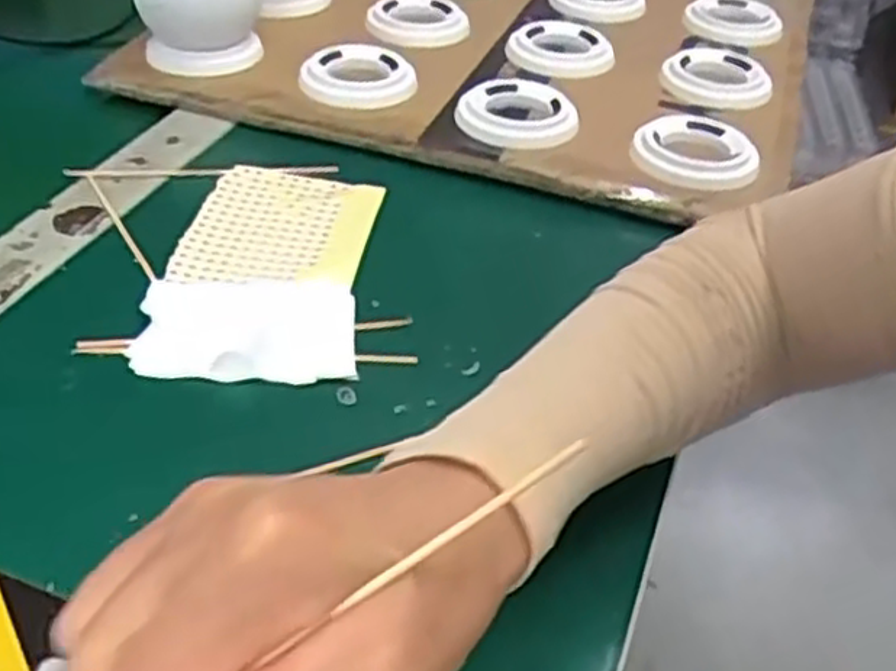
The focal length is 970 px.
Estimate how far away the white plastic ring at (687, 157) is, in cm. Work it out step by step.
Opposite edges: (631, 141), (759, 166)
Actual size ≈ 7.4 cm
Apparent size = √((759 − 631)² + (166 − 141)²) = 130 px
Depth = focal length × actual size ÷ apparent size = 970 × 7.4 ÷ 130 = 55.2 cm
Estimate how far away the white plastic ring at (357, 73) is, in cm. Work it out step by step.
Opposite edges: (297, 77), (417, 77)
Actual size ≈ 7.4 cm
Apparent size = 417 − 297 = 120 px
Depth = focal length × actual size ÷ apparent size = 970 × 7.4 ÷ 120 = 59.8 cm
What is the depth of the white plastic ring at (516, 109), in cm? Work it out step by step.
Opposite edges: (453, 115), (578, 115)
Actual size ≈ 7.4 cm
Apparent size = 578 − 453 = 125 px
Depth = focal length × actual size ÷ apparent size = 970 × 7.4 ÷ 125 = 57.4 cm
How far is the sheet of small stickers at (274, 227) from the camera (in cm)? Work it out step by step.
Opposite edges: (164, 277), (385, 191)
Actual size ≈ 12.1 cm
Apparent size = √((385 − 164)² + (277 − 191)²) = 237 px
Depth = focal length × actual size ÷ apparent size = 970 × 12.1 ÷ 237 = 49.5 cm
